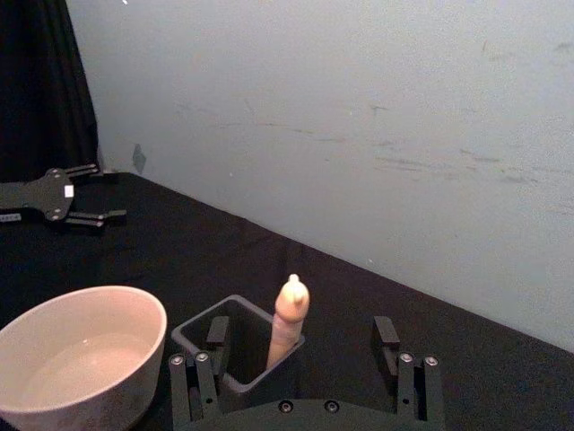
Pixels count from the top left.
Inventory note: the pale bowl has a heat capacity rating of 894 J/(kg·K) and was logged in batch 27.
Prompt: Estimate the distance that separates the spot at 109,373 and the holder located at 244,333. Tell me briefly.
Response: approx 15.9 cm

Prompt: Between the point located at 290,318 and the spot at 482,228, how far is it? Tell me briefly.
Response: Roughly 30.0 cm in a straight line.

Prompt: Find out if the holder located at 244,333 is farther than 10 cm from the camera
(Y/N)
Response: Y

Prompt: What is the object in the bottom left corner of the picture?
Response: It is a pale, whitish-pink bowl.

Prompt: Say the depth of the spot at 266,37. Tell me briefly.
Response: 49.7 cm.

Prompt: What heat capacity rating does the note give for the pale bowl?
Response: 894 J/(kg·K)

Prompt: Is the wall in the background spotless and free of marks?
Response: No, the wall has several dark scuffs and scratches on it.

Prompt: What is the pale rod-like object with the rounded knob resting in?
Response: It is resting in a dark, open-topped square container.

